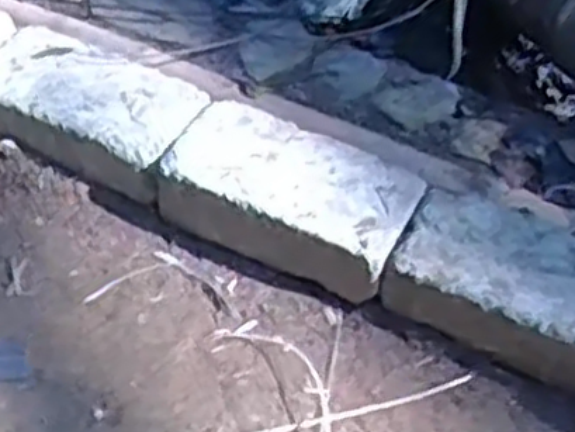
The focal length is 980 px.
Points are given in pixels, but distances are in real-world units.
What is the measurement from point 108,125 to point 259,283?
0.622 feet

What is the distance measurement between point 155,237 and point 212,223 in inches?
2.34

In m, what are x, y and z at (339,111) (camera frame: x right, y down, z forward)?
(0.048, -0.097, 0.908)

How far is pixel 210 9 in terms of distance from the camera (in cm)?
101.0

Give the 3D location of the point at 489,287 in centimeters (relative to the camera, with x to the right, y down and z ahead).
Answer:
(15.7, 5.5, 76.3)

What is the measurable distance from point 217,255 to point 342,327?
131 mm

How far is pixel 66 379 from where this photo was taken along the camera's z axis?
77.3 cm

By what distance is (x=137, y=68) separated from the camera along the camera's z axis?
903 millimetres

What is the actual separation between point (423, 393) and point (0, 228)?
0.393 metres

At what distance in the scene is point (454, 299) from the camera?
0.761 metres

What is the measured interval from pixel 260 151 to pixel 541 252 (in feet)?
0.816

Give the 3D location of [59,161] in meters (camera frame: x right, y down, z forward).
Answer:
(-0.205, -0.050, 0.880)

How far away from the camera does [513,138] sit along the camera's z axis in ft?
2.905

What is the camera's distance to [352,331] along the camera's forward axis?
0.812 metres

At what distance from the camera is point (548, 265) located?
0.786 m

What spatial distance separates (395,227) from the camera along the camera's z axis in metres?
0.795

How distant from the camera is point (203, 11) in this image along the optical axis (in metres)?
1.003

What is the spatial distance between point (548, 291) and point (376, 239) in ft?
0.457
